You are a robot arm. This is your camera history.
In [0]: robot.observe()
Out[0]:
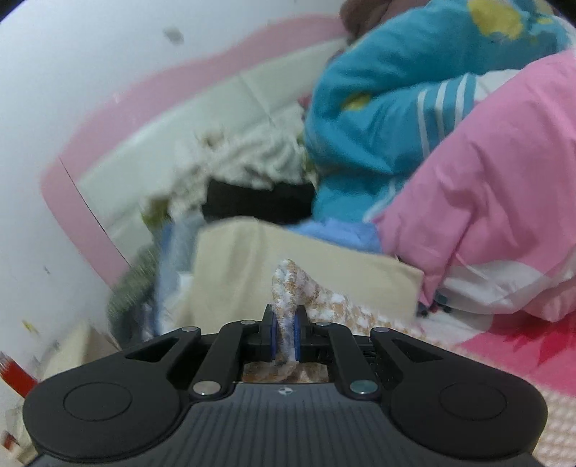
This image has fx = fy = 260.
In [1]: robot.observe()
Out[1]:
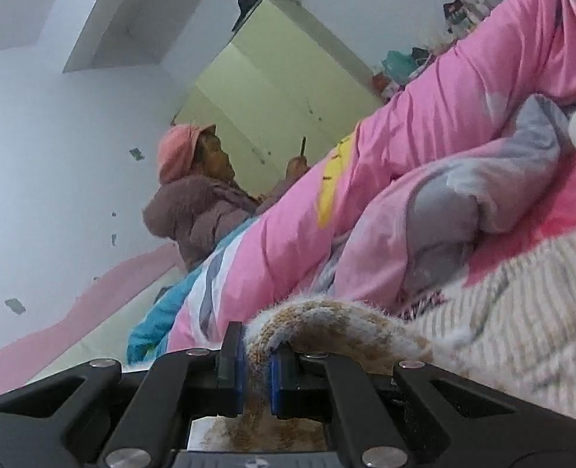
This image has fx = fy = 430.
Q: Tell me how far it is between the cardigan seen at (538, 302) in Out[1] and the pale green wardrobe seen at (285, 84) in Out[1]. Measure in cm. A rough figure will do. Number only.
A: 223
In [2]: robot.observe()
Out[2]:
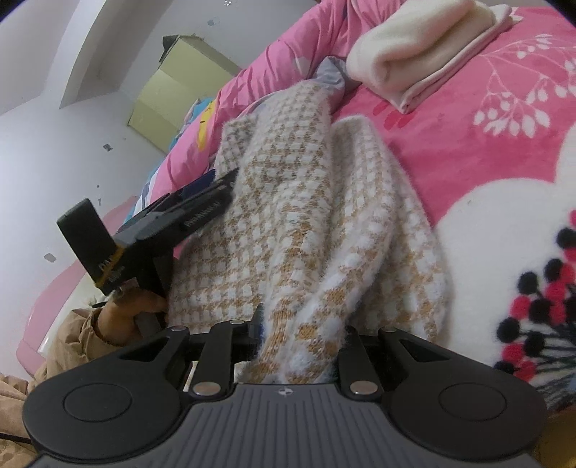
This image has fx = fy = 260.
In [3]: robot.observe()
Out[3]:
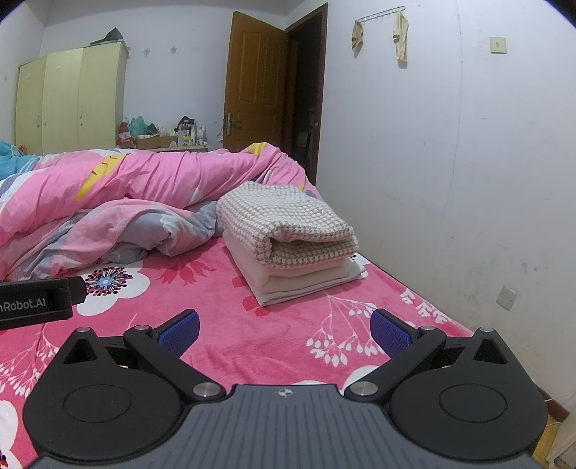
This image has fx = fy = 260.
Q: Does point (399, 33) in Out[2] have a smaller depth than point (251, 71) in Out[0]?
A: Yes.
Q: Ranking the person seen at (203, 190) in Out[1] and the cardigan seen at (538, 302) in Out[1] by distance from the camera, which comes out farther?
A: person
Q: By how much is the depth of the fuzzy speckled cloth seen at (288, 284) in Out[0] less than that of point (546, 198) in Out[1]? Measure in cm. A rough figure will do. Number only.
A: 40
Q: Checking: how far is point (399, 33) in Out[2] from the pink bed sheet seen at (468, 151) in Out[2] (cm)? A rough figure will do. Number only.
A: 22
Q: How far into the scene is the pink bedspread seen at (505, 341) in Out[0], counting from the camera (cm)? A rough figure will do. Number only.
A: 20
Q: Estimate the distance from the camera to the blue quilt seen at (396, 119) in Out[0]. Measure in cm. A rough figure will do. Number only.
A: 30
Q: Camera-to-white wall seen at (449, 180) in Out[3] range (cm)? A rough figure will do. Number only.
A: 109
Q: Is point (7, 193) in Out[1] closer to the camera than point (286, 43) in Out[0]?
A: No.
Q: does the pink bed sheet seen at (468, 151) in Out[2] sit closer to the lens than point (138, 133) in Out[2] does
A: Yes.
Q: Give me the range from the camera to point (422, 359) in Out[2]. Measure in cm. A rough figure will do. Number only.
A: 7
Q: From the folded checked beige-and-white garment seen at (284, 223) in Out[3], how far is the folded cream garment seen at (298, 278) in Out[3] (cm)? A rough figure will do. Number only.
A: 14
